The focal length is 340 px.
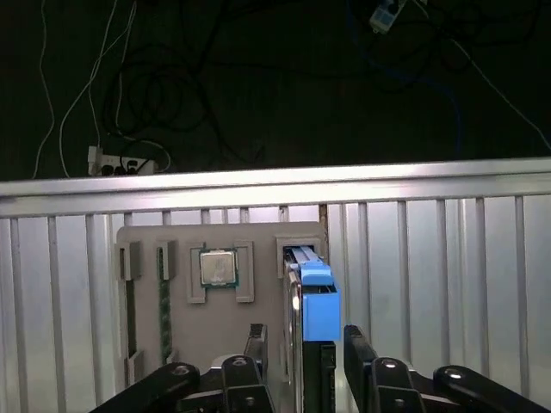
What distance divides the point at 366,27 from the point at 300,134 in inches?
17.25

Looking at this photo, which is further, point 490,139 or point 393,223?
point 490,139

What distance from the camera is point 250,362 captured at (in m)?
0.11

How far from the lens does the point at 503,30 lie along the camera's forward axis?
46.15 inches

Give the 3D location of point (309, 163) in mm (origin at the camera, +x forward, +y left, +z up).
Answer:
(1177, -117, 166)

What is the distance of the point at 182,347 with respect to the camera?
1.114 ft

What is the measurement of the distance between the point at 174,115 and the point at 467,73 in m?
1.03

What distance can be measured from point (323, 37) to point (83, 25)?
838 mm

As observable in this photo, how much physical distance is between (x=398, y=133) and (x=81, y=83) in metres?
1.12

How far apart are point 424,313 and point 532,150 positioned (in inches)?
46.49

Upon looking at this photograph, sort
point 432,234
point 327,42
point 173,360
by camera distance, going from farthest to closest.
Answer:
1. point 327,42
2. point 432,234
3. point 173,360

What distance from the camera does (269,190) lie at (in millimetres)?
346

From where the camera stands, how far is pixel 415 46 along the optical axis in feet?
3.85

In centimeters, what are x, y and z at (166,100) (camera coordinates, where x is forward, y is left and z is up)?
(117.6, 37.8, 38.5)

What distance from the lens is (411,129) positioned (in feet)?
3.88

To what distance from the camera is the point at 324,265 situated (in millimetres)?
204

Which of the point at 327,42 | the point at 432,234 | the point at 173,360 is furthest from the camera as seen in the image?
the point at 327,42

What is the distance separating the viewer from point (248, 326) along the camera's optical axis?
33.9cm

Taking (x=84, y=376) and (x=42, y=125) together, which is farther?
(x=42, y=125)

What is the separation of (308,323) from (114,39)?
1327 millimetres

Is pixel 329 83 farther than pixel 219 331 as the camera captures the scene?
Yes

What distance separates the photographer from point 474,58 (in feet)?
3.86

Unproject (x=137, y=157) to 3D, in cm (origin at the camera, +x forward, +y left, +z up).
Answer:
(117.2, 47.8, 18.4)
